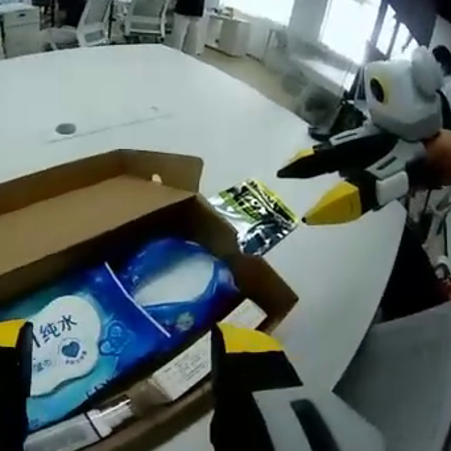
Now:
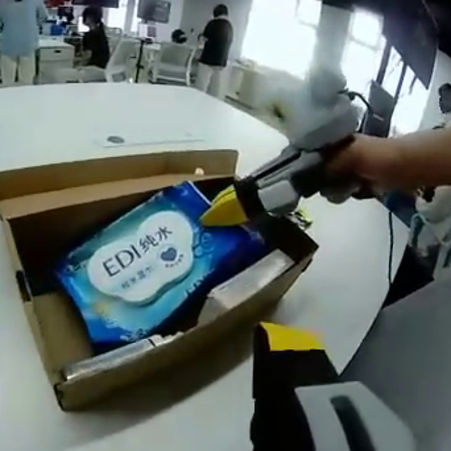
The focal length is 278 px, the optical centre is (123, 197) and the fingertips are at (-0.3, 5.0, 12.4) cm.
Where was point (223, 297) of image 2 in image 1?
[163, 384]
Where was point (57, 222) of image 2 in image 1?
out of view
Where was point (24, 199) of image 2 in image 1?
out of view
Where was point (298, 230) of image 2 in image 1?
[274, 277]
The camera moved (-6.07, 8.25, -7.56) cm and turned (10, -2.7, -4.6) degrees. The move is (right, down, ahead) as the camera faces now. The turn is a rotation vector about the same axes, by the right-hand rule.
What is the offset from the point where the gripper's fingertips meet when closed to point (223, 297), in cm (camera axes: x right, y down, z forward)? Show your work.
Match in image 1: (163, 384)
Lens distortion: too large to triangulate
Depth ≈ 21.8 cm
Right of the camera ≈ 8.7 cm
Down from the camera ≈ 8.6 cm
Offset = (right, down, depth) - fingertips = (8.7, 8.6, 21.8) - (-0.3, 5.0, 12.4) = (9.0, 3.6, 9.4) cm
Between the fingers? no
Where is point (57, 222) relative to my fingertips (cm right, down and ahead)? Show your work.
Match in image 1: out of view, so can't triangulate
Depth ≈ 26.0 cm
Right of the camera = (x - centre x) × depth / focal length = (57 - 123) × 26.0 / 278 = -6.2 cm
Down from the camera = (y - centre y) × depth / focal length = (222 - 197) × 26.0 / 278 = 2.3 cm
Offset = (right, down, depth) - fingertips = (-6.2, 2.3, 26.0) - (-0.3, 5.0, 12.4) = (-5.9, -2.7, 13.6) cm
Between the fingers? no
